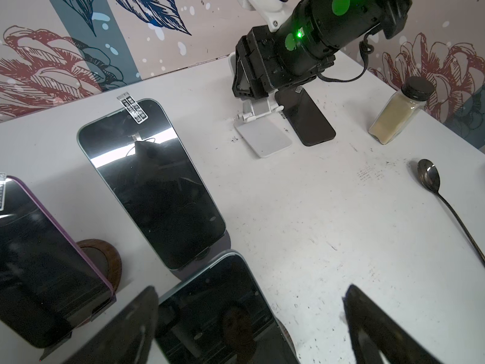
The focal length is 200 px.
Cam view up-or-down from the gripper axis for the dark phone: down
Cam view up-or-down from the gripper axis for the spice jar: up
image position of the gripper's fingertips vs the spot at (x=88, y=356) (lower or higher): higher
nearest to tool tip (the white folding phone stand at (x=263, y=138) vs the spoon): the white folding phone stand
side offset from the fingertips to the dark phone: left 1.9 cm
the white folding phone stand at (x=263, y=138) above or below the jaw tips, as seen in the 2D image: above
